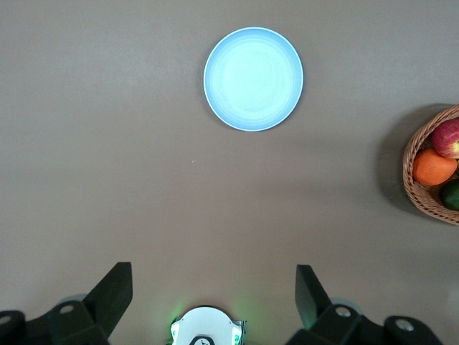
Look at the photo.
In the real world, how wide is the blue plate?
The span of the blue plate from edge to edge is 199 mm.
